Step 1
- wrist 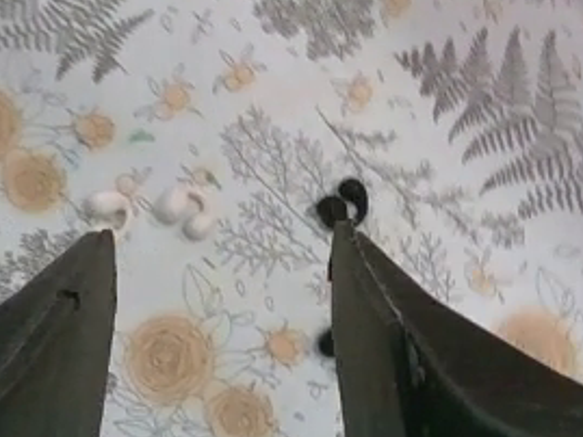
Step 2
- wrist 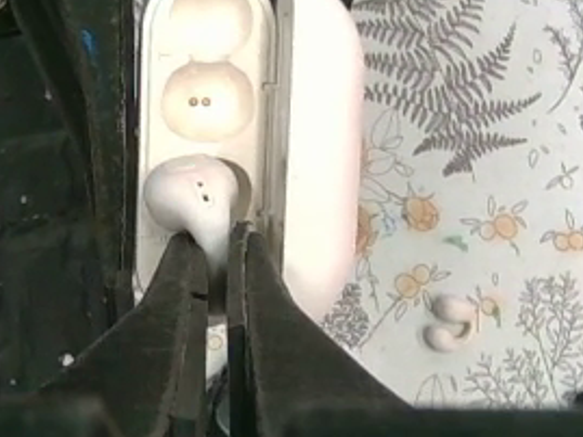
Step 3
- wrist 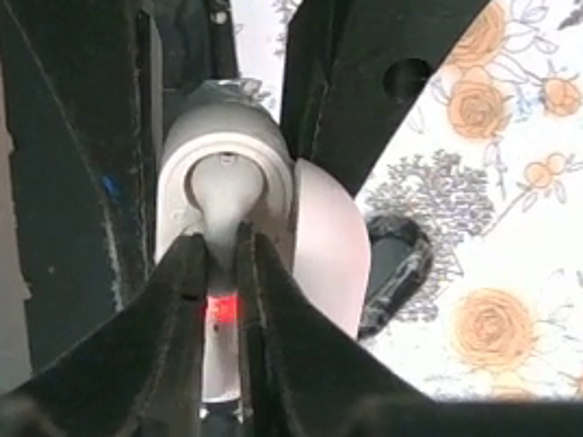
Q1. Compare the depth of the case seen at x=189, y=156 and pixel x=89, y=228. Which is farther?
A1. Pixel x=89, y=228 is more distant.

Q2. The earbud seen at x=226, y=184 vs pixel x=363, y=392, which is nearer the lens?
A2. I'd say pixel x=363, y=392.

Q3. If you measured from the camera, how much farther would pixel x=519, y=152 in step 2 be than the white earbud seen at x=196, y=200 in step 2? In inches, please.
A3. I'd say 12.7 inches.

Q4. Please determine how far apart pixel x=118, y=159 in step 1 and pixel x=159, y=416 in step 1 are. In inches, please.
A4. Approximately 4.8 inches.

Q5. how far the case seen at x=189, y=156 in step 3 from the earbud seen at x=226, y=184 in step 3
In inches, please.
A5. Close to 0.3 inches.

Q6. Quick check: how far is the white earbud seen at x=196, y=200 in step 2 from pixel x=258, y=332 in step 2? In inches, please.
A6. That's roughly 1.8 inches.

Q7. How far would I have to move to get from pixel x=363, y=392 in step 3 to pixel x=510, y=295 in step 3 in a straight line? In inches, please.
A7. It comes to 13.8 inches.

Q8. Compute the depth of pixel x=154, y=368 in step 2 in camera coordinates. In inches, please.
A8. Looks like 3.4 inches.

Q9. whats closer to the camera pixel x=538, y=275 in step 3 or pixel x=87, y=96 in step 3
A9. Pixel x=87, y=96 in step 3 sits closer.

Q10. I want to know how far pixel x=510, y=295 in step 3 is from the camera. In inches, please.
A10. Looks like 16.5 inches.

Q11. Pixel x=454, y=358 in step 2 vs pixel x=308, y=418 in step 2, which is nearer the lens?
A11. Pixel x=308, y=418 in step 2 is in front.

